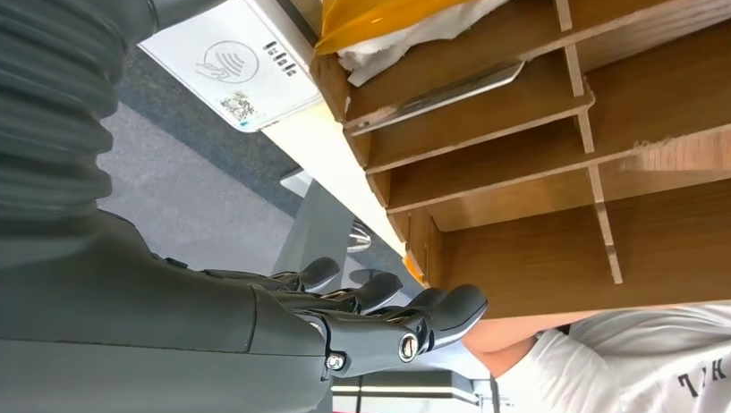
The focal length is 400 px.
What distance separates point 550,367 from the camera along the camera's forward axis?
0.602m

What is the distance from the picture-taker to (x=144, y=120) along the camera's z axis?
4.525ft

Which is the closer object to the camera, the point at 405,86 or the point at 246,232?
the point at 405,86

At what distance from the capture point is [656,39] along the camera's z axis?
16.8cm

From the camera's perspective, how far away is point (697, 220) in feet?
0.639

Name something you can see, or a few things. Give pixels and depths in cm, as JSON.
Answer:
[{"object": "white card reader", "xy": [231, 64], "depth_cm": 22.2}]

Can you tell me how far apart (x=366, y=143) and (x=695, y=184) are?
171 millimetres

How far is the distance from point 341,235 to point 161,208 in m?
0.965

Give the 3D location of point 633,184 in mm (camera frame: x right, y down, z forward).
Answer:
(143, -12, 211)

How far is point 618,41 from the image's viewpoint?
0.556ft

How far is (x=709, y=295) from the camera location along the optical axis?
0.177 meters

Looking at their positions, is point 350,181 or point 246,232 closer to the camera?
point 350,181

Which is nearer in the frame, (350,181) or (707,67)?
(707,67)

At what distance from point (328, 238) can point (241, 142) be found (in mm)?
468

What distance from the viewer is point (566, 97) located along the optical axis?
0.154 m

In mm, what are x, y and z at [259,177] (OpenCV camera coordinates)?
(-422, -117, 1604)

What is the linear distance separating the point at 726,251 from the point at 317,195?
1.278 m

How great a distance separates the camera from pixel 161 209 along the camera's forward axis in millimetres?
1865
